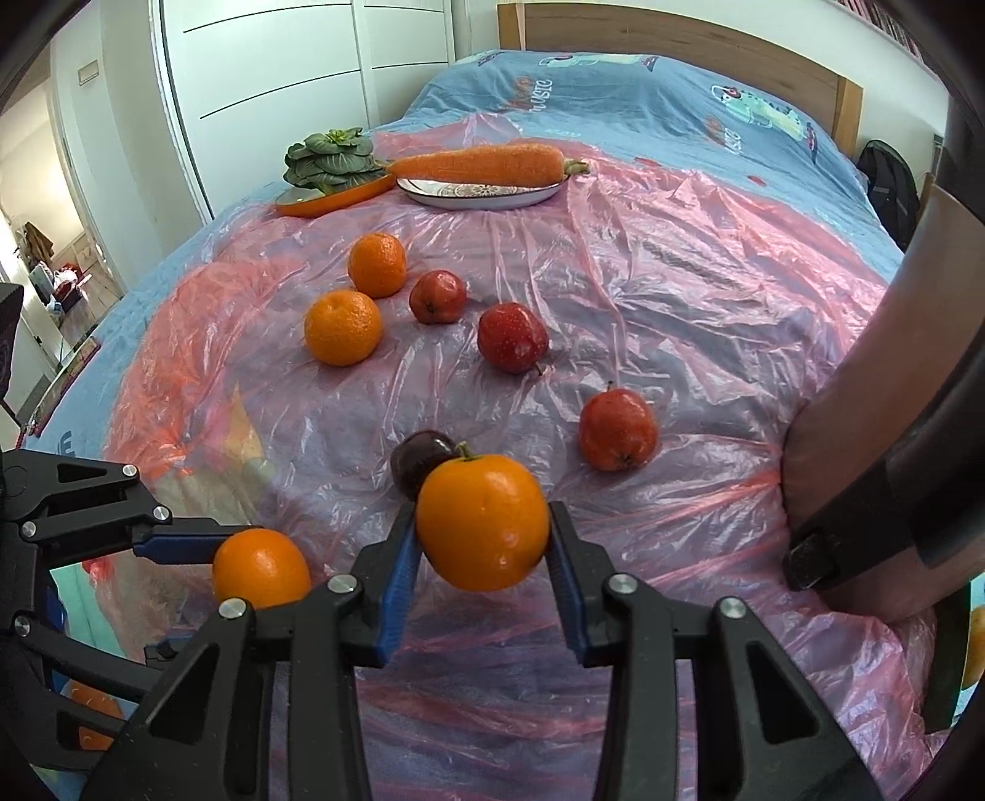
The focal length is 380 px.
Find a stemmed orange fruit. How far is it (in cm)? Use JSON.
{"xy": [484, 521], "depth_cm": 9.5}
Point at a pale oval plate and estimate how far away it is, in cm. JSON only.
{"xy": [481, 196], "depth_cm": 32.3}
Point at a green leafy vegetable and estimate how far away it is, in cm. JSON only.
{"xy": [332, 159], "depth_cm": 35.4}
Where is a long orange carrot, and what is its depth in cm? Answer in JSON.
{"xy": [481, 166], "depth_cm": 32.3}
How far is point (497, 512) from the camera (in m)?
0.095
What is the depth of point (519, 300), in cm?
21.0
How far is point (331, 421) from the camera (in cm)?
17.6
